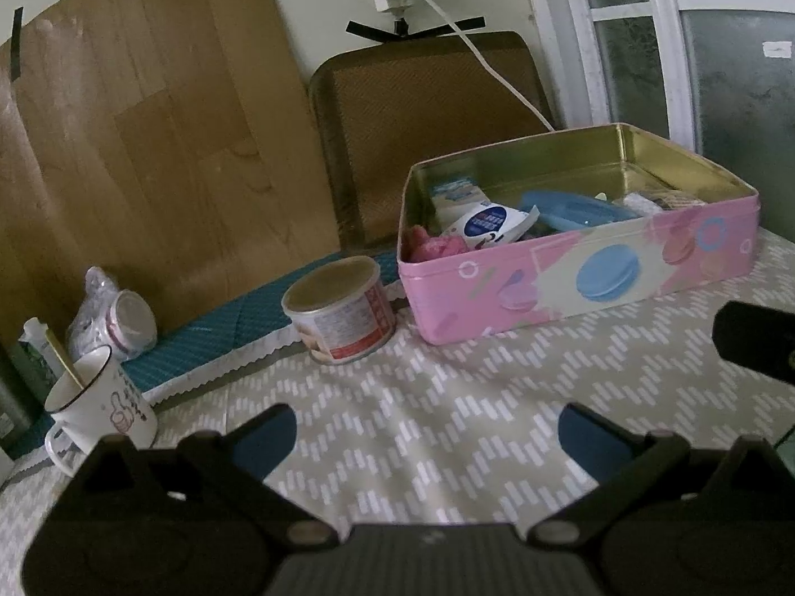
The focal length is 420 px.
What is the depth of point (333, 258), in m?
0.554
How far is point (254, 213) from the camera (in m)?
0.543
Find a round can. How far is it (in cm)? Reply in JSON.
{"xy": [341, 308], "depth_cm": 30.2}
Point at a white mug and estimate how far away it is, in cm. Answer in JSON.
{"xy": [99, 412], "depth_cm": 24.5}
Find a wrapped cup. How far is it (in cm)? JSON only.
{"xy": [116, 322], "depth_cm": 41.9}
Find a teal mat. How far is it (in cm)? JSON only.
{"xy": [226, 328], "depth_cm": 44.3}
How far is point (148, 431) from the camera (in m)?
0.290
